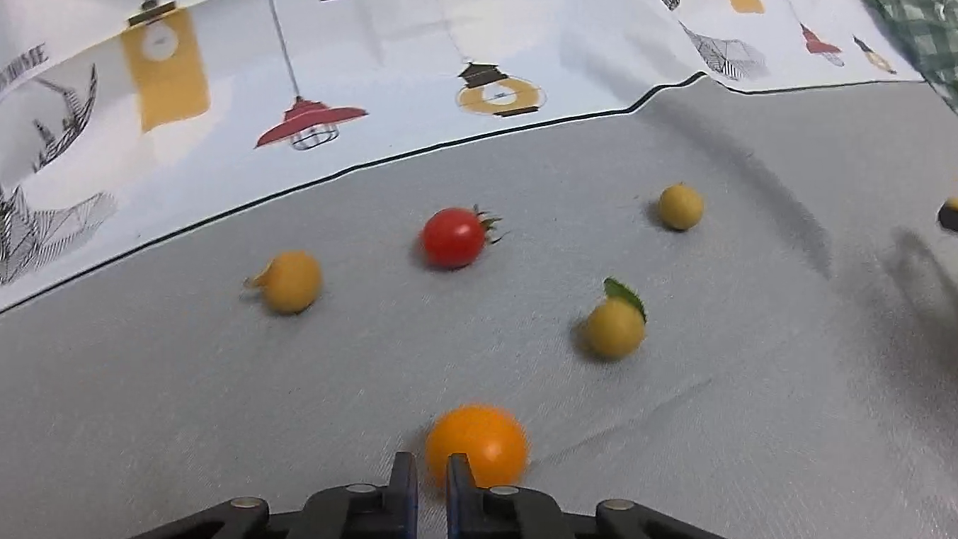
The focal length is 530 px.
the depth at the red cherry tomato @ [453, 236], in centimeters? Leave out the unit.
25.9
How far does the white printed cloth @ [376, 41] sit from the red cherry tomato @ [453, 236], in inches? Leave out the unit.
9.3
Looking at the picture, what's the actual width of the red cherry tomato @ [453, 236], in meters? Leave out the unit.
0.034
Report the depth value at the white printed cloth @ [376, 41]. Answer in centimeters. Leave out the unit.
38.4
